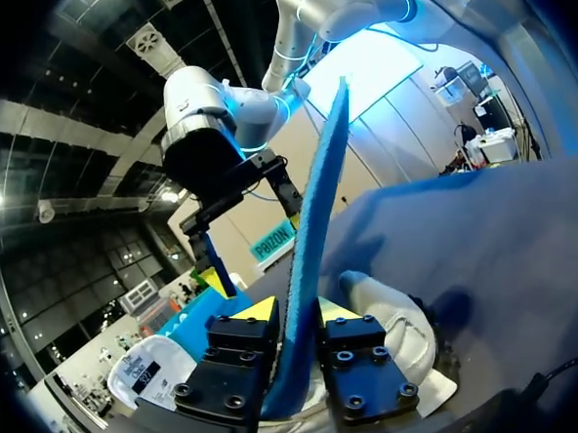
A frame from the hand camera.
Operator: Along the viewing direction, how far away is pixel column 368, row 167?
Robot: I'd say 2.025 m.
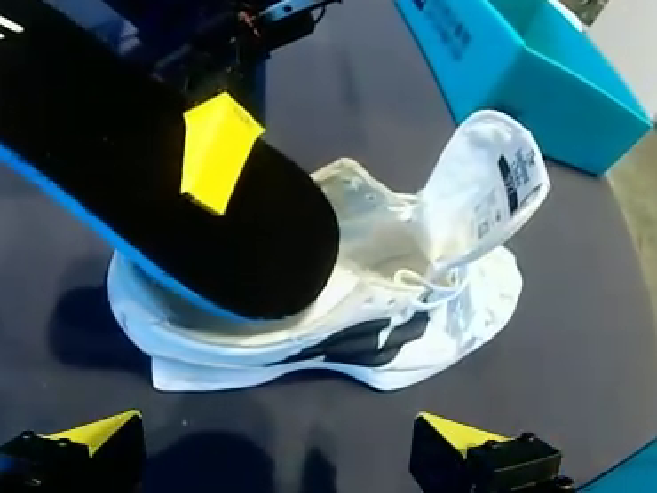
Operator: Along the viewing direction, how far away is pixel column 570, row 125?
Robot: I'd say 0.391 m.
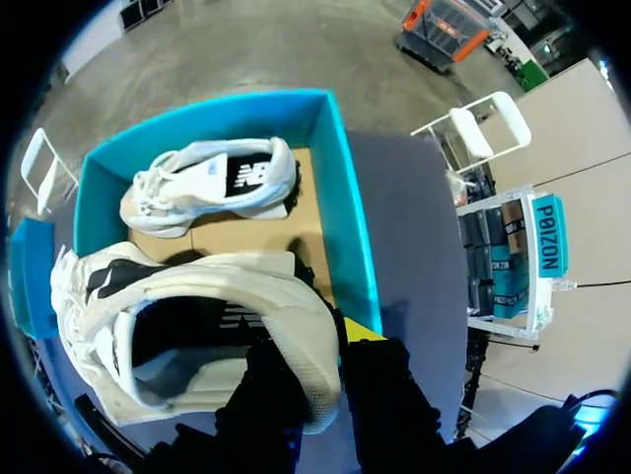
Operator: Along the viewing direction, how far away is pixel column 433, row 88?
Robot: I'd say 1.619 m.
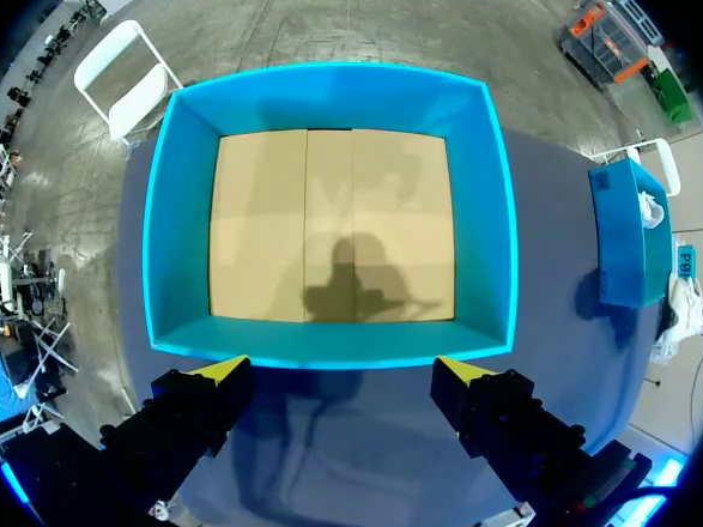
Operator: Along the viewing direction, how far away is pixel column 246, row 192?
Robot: I'd say 0.331 m.
